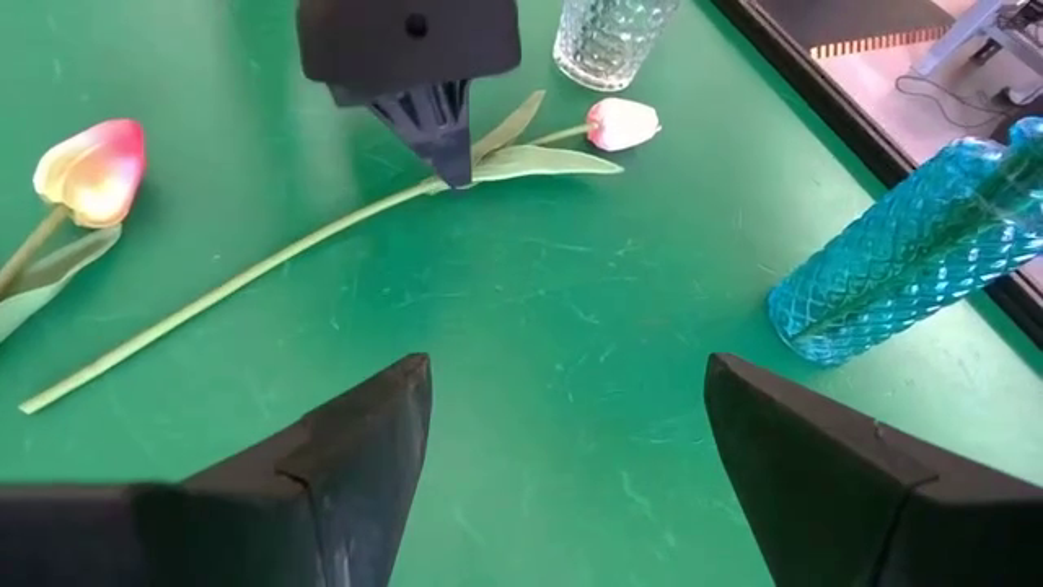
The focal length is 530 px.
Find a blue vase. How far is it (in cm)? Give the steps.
Position in the image: (950, 230)
Opposite edges: (890, 192), (952, 303)
Span in the image = √((952 - 890)² + (303 - 192)²) = 127 px
Physical span ≈ 5.5 cm
Distance from the camera = focal length · physical span / span in the image = 530 · 5.5 / 127 = 23.0 cm
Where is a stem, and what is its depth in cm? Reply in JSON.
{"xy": [49, 225], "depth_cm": 20.0}
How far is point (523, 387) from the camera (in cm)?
23.2
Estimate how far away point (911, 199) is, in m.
0.220
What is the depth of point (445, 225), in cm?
26.9
